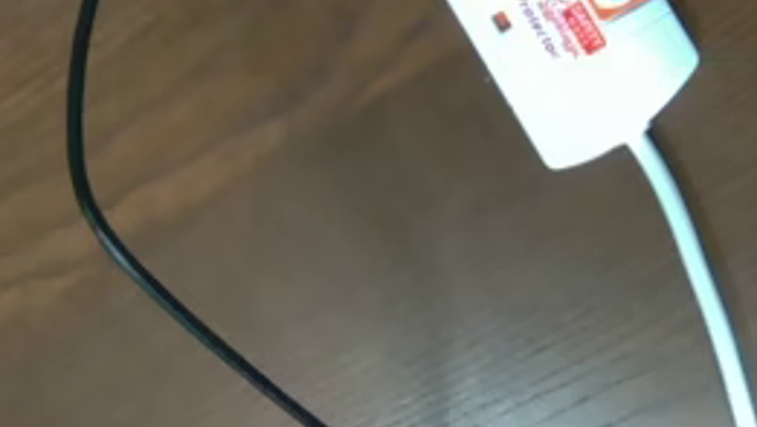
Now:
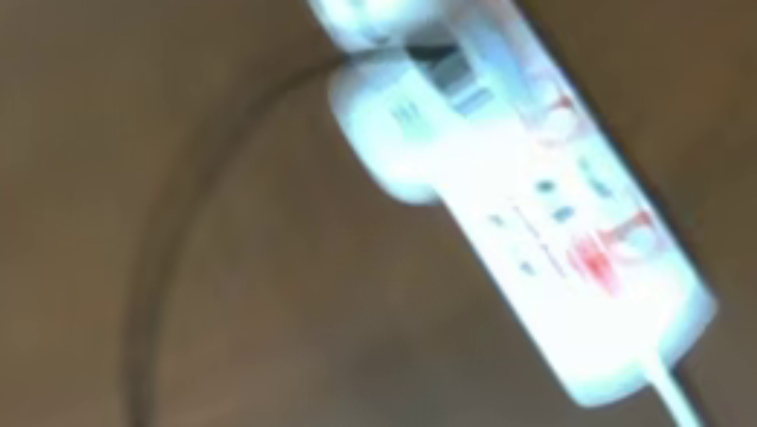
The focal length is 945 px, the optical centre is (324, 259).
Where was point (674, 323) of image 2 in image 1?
[652, 78]
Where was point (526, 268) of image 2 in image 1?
[500, 20]
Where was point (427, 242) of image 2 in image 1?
out of view
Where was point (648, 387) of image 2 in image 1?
[621, 149]
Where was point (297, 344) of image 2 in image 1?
[262, 108]
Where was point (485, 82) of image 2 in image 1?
out of view
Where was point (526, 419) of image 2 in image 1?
[497, 184]
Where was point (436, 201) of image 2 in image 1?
out of view
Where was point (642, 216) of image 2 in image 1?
out of view
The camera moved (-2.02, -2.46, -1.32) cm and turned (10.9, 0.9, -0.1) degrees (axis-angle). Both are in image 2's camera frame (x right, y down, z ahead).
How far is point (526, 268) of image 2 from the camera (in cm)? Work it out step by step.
Match in image 1: (500, 20)
Lens distortion: small
With the camera's turn undone = (500, 20) rotated by (-10.9, -0.9, 0.1) degrees = (480, 205)
Parallax in y = 205 − 268 = -63 px
Pixels from centre = 205 − 259 = -54 px
Depth = (focal length × move down − pixels from centre × move ahead) ÷ parallax = (945 × (-2.46) − (-54) × (-1.32)) ÷ (-63) = (-2324.7 − 71.28) ÷ (-63) = -2395.98 ÷ (-63) = 38.0 cm
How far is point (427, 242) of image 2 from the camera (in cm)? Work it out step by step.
Match in image 1: out of view, so can't triangulate
Estimated depth ≈ 40.5 cm
